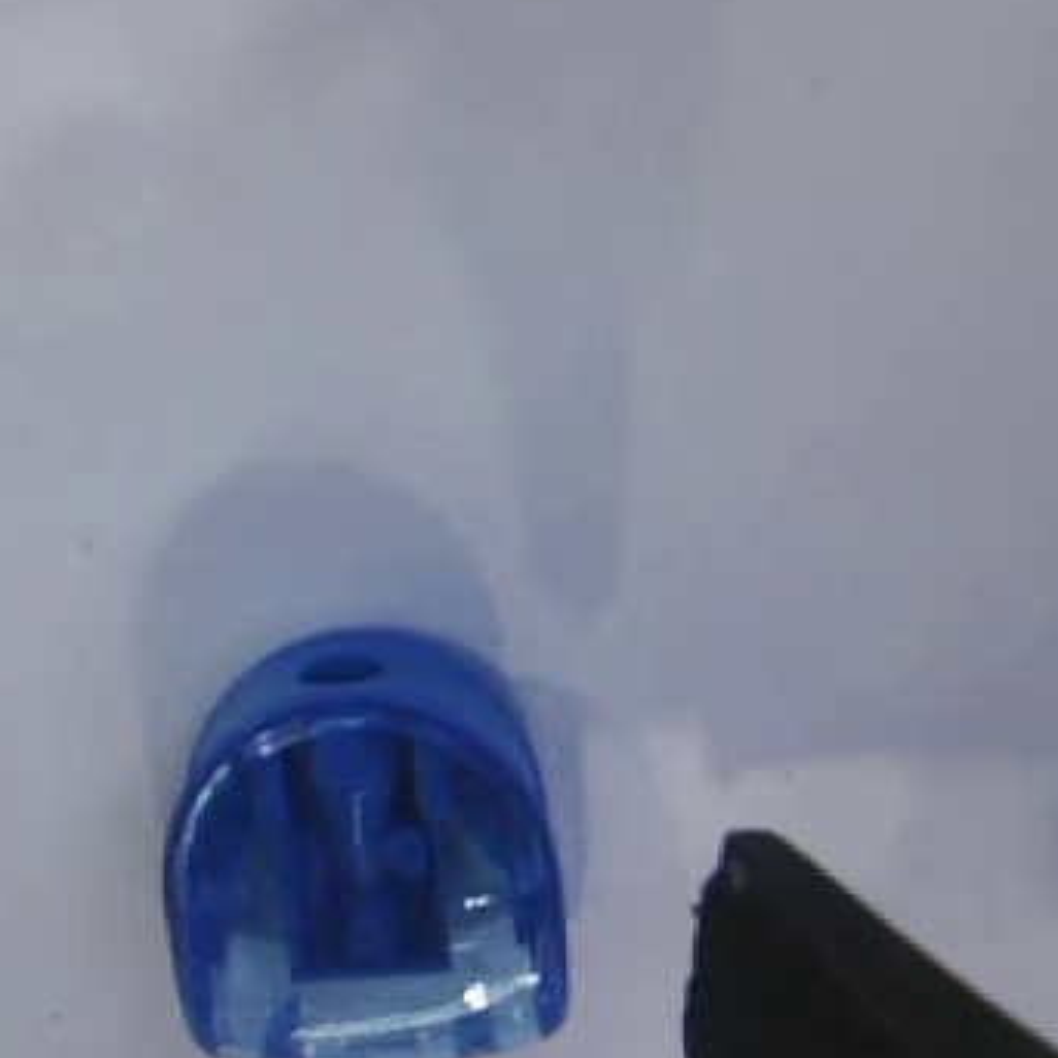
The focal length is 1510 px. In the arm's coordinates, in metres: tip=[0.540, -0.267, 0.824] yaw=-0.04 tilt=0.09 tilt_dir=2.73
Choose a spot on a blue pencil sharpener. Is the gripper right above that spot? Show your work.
Blue pencil sharpener: pixel (363, 864)
Going straight down, the gripper lands at: (316, 795)
Error right in the image ≈ 0.004 m
Error up in the image ≈ -0.008 m
Image right, in the arm's axes = (cos(yaw), sin(yaw)) = (cos(-0.04), sin(-0.04)) = (0.999, -0.040)
Image up, in the arm's axes = (-sin(yaw), cos(yaw)) = (0.040, 0.999)
Move = error right × image right + error up × image up = 0.004 × (0.999, -0.040) + (-0.008) × (0.040, 0.999) = (0.004, -0.008) m
Goal = tip + move = (0.540, -0.267) + (0.004, -0.008) = (0.544, -0.275) m
Distance to move = √(0.004² + (-0.008)²) = 0.009 m
Lined up (within 0.02 m)? 0.009 < 0.02, so yes
